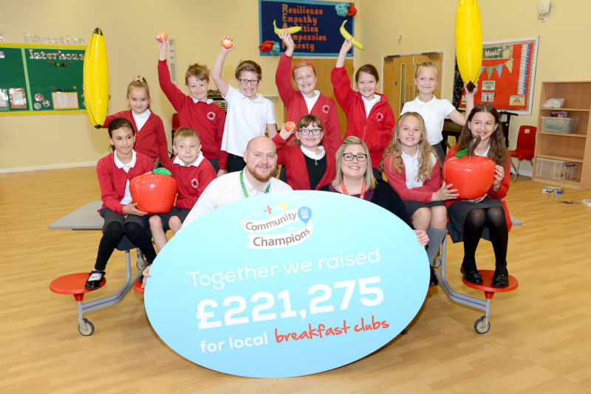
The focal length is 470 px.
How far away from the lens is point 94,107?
268 cm

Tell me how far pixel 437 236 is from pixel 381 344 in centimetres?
79

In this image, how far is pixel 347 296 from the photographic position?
83.5 inches

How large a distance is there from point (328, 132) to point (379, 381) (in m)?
1.84

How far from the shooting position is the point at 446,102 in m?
3.43

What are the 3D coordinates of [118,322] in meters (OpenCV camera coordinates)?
(-1.06, 0.75, 2.80)

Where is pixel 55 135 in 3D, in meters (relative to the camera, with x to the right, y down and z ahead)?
(-4.22, -1.09, 8.24)

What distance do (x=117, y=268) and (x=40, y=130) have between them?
5.60 m

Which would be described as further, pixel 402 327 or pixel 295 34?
pixel 295 34

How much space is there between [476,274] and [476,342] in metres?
0.36

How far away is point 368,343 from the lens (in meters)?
2.19

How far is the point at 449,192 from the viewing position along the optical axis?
2.62 meters

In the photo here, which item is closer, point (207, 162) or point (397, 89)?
point (207, 162)

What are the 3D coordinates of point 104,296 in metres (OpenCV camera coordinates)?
(-1.25, 0.65, 3.05)

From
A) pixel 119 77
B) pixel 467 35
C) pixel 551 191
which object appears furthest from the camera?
pixel 119 77

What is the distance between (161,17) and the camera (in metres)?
8.55

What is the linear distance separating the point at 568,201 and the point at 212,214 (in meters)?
5.06

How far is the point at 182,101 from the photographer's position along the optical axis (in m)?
3.60

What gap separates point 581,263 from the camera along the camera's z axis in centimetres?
358

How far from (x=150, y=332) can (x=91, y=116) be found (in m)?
1.30

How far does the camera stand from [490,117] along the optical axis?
2754mm

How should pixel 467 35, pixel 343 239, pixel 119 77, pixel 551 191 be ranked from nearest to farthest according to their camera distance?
pixel 343 239, pixel 467 35, pixel 551 191, pixel 119 77

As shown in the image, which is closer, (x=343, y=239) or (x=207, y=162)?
(x=343, y=239)
